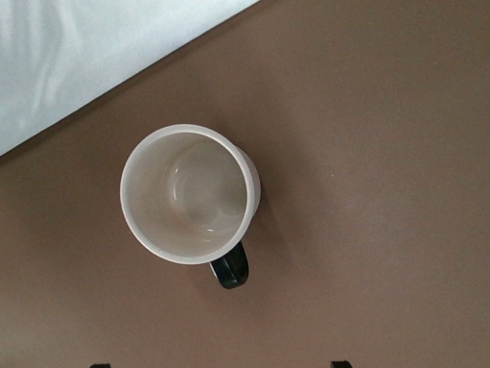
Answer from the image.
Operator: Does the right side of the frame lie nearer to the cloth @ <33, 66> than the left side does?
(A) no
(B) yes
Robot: (A)
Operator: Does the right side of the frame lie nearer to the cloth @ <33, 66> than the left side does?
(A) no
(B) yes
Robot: (A)
